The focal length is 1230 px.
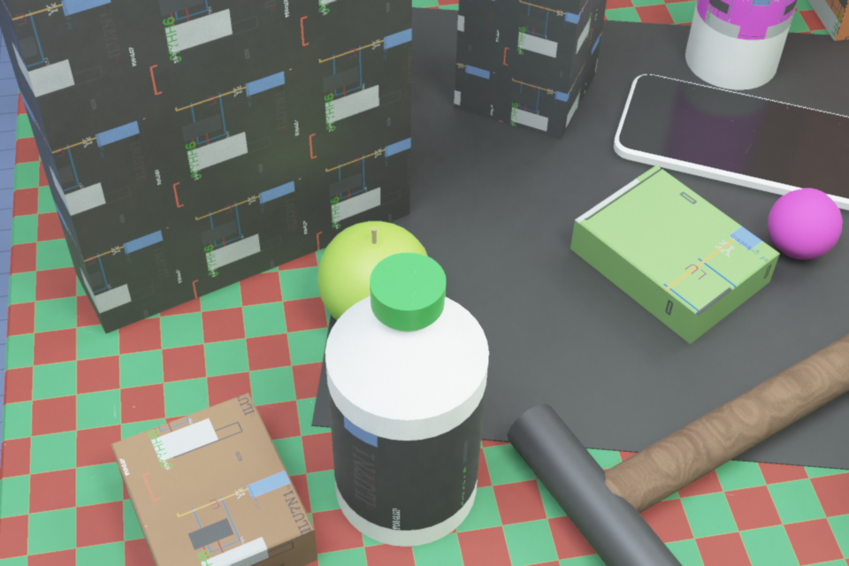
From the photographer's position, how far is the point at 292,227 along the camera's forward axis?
67.1cm

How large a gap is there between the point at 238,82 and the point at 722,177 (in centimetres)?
30.8

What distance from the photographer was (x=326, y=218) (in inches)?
26.80

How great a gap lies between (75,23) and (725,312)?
0.366 meters

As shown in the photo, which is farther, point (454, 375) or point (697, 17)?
point (697, 17)

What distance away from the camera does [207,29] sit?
0.550 m

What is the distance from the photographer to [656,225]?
67.9cm

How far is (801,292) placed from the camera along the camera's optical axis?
0.683 metres

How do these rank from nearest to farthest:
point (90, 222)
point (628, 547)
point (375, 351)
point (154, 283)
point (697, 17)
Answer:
point (375, 351), point (628, 547), point (90, 222), point (154, 283), point (697, 17)

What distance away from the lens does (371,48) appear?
608mm

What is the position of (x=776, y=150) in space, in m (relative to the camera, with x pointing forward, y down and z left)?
(0.744, -0.080, -0.213)

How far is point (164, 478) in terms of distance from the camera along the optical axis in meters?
0.566

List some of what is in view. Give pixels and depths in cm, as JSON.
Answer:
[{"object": "box", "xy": [673, 252], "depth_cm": 66.6}, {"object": "ball", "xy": [805, 224], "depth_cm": 67.0}]

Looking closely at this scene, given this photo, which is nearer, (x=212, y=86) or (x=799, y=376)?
(x=212, y=86)

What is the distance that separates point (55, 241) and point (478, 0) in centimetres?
27.8

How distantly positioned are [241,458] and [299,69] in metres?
0.188

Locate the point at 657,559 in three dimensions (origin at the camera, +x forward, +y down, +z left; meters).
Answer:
(0.547, 0.123, -0.103)

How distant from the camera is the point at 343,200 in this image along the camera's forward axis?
2.221 feet
